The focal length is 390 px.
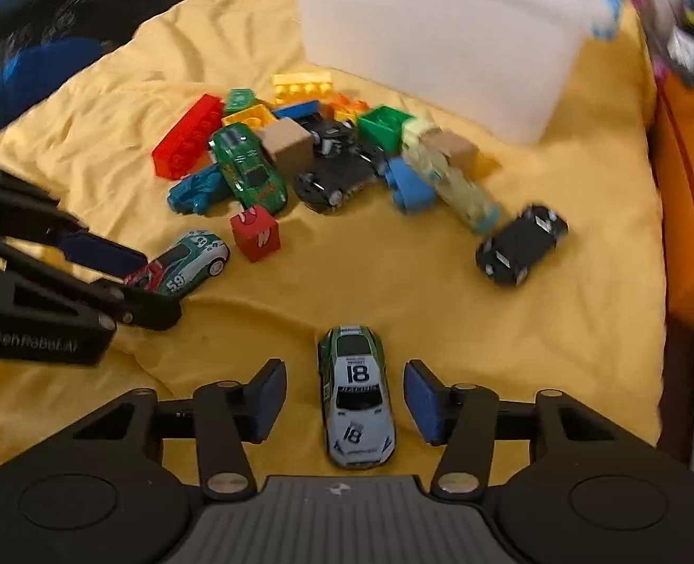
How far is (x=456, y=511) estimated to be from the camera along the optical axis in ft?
0.165

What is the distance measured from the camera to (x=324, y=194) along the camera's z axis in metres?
0.220

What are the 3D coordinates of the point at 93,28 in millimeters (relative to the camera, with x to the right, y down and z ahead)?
(-667, -665, 709)

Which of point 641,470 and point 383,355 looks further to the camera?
point 383,355

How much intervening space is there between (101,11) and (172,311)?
1.064m

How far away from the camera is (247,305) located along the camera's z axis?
191 mm

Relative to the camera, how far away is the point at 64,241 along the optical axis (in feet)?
0.507

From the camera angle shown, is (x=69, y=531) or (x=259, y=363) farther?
(x=259, y=363)

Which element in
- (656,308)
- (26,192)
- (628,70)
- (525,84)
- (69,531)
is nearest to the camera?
(69,531)

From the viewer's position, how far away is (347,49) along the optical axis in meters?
0.302

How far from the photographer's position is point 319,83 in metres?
0.283

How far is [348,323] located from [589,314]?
13.6 centimetres

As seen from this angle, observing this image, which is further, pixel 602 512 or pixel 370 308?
pixel 370 308

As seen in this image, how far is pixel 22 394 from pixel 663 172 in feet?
1.689

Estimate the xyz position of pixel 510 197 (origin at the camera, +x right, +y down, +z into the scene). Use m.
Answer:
(0.107, -0.055, 0.239)

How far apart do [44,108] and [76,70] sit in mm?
417

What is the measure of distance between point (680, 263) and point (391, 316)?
22.1 centimetres

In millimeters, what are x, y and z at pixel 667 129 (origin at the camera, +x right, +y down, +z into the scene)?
(328, -156, 279)

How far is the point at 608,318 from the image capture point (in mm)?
189

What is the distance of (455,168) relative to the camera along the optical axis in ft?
0.700

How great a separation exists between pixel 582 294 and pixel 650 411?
0.080 meters

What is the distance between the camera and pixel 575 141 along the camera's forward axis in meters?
0.279

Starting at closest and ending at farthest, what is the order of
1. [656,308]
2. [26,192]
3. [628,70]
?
[26,192] → [656,308] → [628,70]
